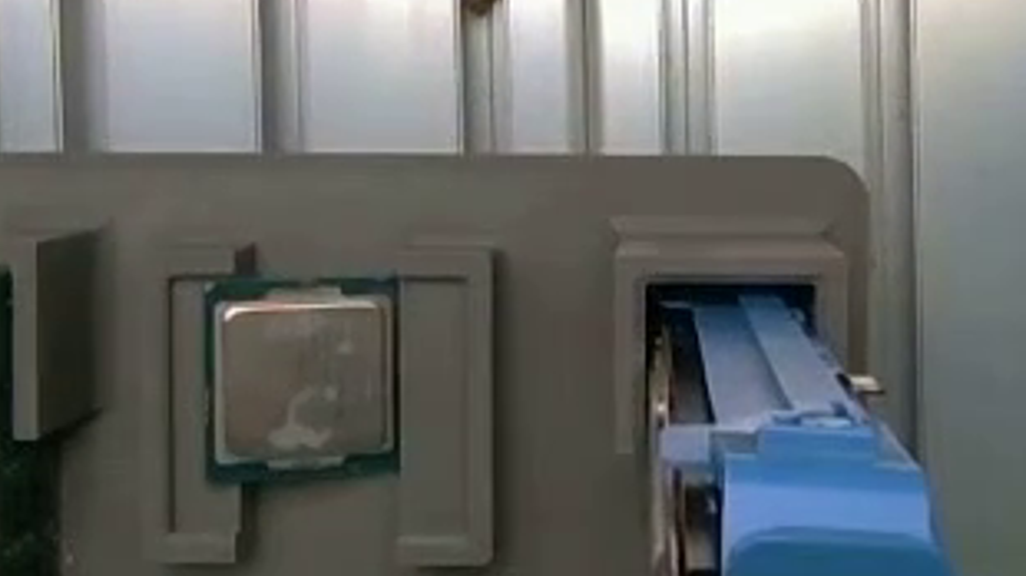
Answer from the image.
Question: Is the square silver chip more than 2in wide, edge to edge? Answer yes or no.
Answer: No.

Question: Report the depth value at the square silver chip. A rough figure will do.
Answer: 10in.

